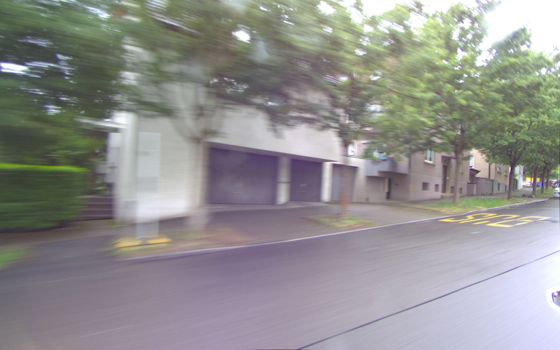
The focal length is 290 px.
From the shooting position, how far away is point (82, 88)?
20.0ft

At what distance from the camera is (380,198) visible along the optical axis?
60.4ft

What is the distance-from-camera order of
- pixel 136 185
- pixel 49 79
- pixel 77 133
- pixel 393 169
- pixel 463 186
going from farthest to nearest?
pixel 463 186 → pixel 393 169 → pixel 77 133 → pixel 136 185 → pixel 49 79

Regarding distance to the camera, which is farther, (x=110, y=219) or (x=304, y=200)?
(x=304, y=200)

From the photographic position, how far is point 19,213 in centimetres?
808

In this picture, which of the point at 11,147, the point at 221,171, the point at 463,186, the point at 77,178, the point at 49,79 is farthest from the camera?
the point at 463,186

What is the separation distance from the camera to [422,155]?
20.2m

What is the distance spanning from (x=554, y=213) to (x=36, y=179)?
19.1m

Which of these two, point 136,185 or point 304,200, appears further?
point 304,200

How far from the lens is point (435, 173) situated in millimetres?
21782

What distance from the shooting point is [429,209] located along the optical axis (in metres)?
13.7

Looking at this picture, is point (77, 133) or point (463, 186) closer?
point (77, 133)

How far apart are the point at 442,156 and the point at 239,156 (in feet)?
59.1

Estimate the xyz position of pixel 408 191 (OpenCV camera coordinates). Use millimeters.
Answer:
(6914, 746, 15768)

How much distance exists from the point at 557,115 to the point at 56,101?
2462cm

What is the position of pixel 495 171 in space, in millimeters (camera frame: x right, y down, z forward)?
(23536, -623, 31677)

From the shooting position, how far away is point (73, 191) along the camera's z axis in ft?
28.3

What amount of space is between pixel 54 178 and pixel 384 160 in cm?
1751

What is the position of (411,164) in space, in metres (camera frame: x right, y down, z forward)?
(8.60, -0.79, 19.12)

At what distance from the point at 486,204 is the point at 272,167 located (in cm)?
1228

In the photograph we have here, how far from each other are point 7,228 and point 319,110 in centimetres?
970

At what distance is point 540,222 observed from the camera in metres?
9.58

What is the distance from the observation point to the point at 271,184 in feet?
48.3
